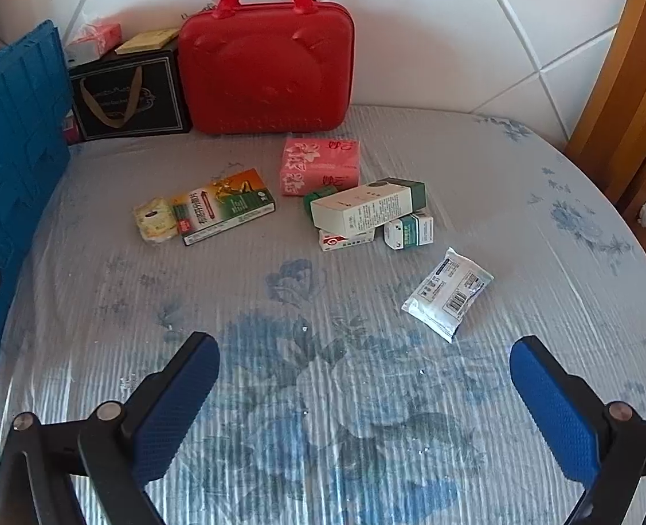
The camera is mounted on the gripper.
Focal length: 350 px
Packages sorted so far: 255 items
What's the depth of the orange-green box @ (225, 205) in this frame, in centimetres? 49.0 cm
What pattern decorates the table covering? Blue flowers
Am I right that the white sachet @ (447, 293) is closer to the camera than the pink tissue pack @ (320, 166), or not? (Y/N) Y
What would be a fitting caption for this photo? Gripper above a cluttered tabletop
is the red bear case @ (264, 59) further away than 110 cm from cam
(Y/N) N
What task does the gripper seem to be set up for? Picking up small packages
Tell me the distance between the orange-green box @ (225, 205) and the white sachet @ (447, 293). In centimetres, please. 32.5 cm
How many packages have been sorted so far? 255 items
